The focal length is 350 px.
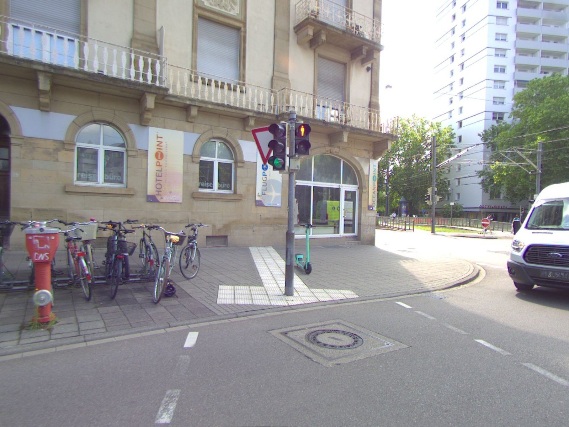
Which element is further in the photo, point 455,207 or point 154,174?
point 455,207

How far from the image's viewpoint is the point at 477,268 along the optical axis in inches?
417

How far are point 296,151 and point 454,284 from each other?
16.4 feet

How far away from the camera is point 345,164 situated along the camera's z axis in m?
15.8

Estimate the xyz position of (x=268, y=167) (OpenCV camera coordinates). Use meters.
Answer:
(-0.32, -0.86, 6.73)

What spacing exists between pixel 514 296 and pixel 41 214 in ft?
37.1

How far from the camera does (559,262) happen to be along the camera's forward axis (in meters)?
7.14

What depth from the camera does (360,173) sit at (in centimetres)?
1575

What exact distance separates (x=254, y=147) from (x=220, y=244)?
6.04 m

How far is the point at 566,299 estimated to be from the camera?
697cm

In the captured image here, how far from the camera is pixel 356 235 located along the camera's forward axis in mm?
15839

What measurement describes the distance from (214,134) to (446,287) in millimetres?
8263

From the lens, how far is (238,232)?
12367mm

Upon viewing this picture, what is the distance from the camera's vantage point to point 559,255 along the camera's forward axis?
23.5 ft

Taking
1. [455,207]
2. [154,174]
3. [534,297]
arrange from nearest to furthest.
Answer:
1. [534,297]
2. [154,174]
3. [455,207]

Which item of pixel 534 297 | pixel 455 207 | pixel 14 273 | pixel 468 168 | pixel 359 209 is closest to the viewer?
pixel 14 273

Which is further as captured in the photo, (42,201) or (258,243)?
(258,243)

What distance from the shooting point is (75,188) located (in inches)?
369

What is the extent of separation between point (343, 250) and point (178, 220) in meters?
5.74

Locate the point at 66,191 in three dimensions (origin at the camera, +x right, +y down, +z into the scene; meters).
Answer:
(-5.99, -0.59, 9.32)

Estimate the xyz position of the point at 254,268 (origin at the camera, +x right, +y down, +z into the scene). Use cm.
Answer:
(-72, 125, 831)

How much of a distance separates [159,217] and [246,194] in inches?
124

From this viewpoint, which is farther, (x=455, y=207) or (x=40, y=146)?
(x=455, y=207)
